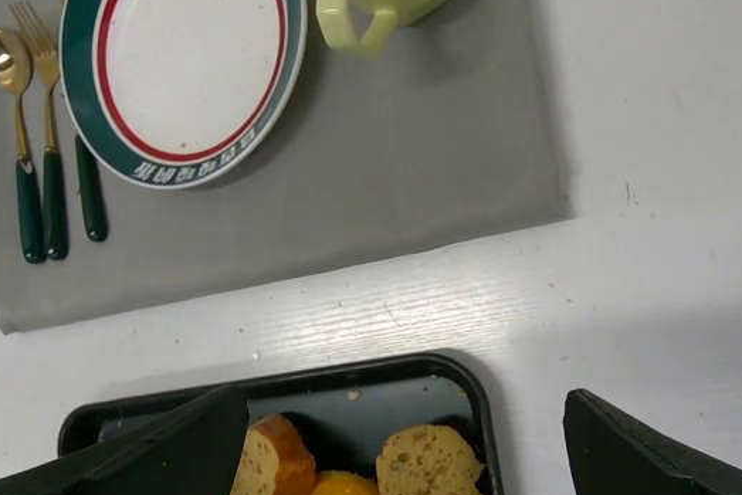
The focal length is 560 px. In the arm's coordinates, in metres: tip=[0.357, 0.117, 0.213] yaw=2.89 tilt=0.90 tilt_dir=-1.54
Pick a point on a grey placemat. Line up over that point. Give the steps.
Grey placemat: at (426, 149)
Where the gripper would land: (526, 355)
Error right in the picture ≈ -0.057 m
Error up in the picture ≈ 0.123 m
Picture right, in the arm's axes = (cos(yaw), sin(yaw)) = (cos(2.89), sin(2.89)) = (-0.969, 0.249)
Picture up, in the arm's axes = (-sin(yaw), cos(yaw)) = (-0.249, -0.969)
Move = error right × picture right + error up × picture up = -0.057 × (-0.969, 0.249) + 0.123 × (-0.249, -0.969) = (0.025, -0.133) m
Target = tip + move = (0.357, 0.117) + (0.025, -0.133) = (0.382, -0.016) m
Length of the move = √(0.025² + (-0.133)²) = 0.135 m
Lined up already (within 0.02 m)? 0.135 ≥ 0.02, so no
